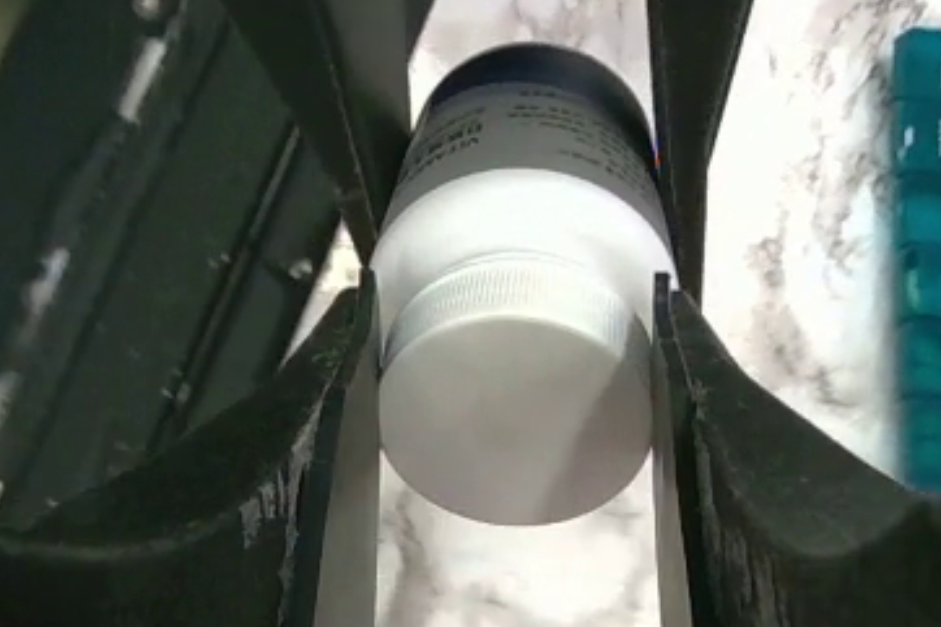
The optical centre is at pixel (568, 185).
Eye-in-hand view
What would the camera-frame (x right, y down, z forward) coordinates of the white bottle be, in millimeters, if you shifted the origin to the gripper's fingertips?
(0, -11, -4)
